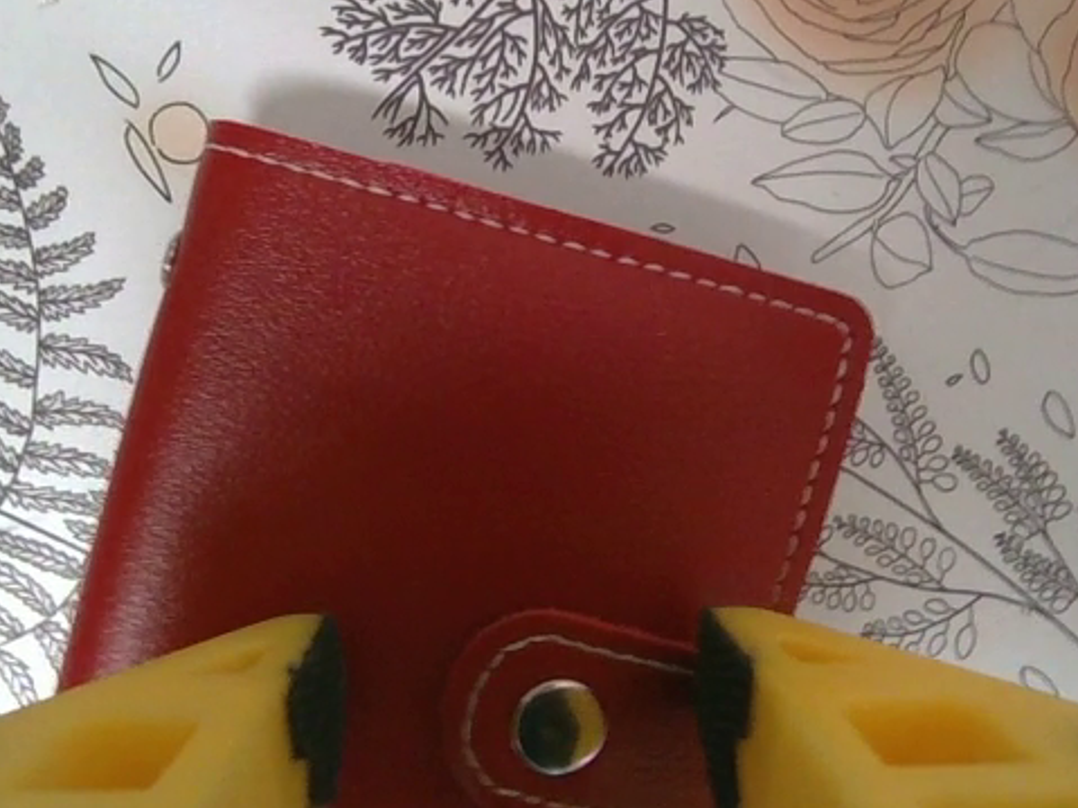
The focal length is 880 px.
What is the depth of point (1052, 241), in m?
0.12
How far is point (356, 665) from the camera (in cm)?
9.2
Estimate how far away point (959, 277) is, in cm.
11.5
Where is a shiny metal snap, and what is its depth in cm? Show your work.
Position in the image: (561, 728)
Opposite edges: (560, 680), (560, 775)
Size in the image = 775 − 680 = 95 px
Actual size ≈ 1.0 cm
Depth = focal length × actual size ÷ size in the image = 880 × 1.0 ÷ 95 = 9.3 cm
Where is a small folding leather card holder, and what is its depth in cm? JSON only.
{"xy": [496, 431], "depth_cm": 9.3}
